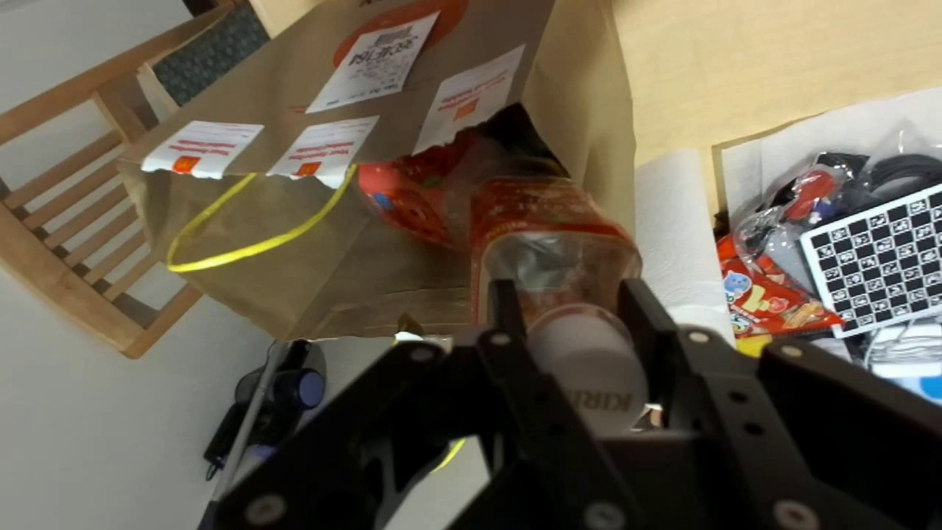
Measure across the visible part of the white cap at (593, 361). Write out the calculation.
True span ≈ 3.6 cm
Edges: (553, 311), (639, 418)
Span in the image = √((639 − 553)² + (418 − 311)²) = 137 px
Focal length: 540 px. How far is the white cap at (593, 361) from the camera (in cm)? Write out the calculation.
Depth = focal length × true span / span in the image = 540 × 3.6 / 137 = 14.2 cm
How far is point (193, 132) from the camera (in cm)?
38.9
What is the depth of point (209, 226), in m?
0.460
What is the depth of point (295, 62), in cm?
46.6
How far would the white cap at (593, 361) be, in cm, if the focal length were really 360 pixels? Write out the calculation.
Depth = focal length × true span / span in the image = 360 × 3.6 / 137 = 9.5 cm
